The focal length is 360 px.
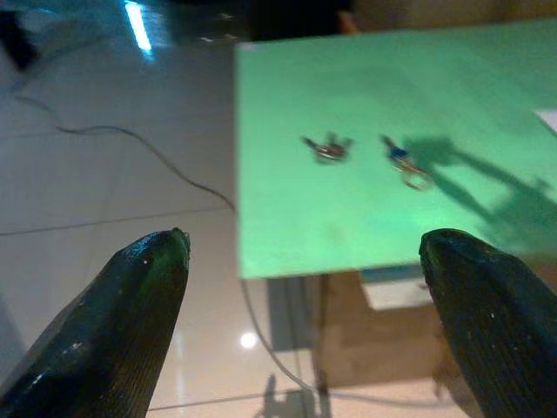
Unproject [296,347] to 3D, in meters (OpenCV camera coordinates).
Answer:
(0.033, 0.311, 0.786)

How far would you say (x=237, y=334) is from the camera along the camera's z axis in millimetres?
802

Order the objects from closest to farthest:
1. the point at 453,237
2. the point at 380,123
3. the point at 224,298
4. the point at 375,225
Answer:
1. the point at 453,237
2. the point at 375,225
3. the point at 380,123
4. the point at 224,298

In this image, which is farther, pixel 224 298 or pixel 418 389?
pixel 224 298

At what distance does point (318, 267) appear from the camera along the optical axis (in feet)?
0.85

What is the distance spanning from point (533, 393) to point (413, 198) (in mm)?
259

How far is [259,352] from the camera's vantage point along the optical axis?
2.562ft

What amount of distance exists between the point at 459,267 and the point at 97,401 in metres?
0.08

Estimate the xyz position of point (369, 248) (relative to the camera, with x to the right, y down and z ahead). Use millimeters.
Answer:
(68, 30, 270)

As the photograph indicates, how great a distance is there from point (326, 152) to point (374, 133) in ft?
0.20

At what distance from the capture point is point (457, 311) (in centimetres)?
8.0

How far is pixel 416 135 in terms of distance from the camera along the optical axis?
364 mm

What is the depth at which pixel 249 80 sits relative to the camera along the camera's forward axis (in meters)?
0.47

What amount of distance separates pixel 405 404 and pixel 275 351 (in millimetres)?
288

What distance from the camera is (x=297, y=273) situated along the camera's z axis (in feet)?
0.85

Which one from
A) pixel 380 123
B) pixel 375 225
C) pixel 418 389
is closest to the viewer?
pixel 375 225

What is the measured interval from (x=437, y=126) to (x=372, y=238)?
17.7 cm

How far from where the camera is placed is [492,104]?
1.310ft

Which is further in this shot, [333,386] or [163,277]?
[333,386]

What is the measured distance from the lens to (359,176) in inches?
12.78

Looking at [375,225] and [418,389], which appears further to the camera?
[418,389]

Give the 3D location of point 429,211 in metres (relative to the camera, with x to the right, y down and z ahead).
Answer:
(0.124, 0.001, 0.293)

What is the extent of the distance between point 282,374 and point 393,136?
0.60m
